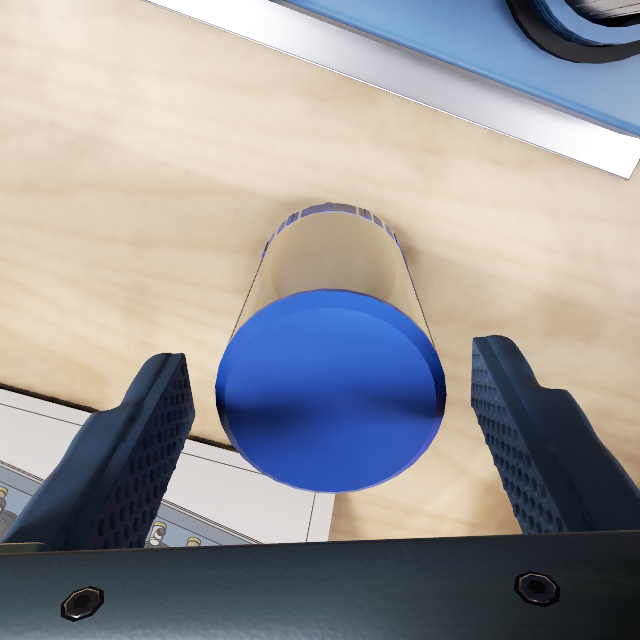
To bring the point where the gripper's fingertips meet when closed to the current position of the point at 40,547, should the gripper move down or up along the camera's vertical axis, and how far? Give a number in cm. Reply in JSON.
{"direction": "down", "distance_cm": 1.9}

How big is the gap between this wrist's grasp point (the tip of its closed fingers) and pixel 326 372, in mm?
15

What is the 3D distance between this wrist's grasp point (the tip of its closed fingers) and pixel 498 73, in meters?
0.107

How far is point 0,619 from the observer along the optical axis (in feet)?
0.220

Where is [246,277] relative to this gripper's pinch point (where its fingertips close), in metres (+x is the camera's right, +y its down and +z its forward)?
(-0.033, -0.033, 0.089)

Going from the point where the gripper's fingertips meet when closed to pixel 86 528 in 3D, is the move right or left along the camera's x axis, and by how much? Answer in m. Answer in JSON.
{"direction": "left", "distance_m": 0.041}

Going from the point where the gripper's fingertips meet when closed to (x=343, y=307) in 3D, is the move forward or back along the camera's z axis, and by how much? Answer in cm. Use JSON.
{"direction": "back", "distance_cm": 2.1}

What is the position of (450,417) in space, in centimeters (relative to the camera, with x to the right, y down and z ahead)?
(5.9, 4.4, 27.5)

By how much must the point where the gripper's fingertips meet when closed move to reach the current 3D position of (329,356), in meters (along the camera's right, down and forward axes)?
(0.000, -0.007, -0.016)

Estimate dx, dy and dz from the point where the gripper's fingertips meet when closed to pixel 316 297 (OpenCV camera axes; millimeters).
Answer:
(-3, -21, -20)

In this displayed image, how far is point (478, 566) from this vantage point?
0.069 m

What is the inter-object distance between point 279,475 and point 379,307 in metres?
0.053

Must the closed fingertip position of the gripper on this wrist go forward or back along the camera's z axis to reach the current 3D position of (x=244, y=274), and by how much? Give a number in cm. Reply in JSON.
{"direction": "forward", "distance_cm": 8.8}

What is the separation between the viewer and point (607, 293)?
0.250 metres

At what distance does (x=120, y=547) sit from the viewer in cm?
11.1

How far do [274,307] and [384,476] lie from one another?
5.4cm

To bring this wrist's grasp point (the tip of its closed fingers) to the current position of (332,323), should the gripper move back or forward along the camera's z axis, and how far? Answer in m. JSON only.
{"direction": "back", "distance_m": 0.020}

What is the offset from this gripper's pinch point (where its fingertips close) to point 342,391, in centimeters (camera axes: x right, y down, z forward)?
(0.3, 0.2, -1.3)

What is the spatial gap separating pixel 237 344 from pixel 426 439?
0.054 metres

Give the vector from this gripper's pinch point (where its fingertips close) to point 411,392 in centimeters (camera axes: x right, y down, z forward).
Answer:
(2.0, 0.3, -1.3)
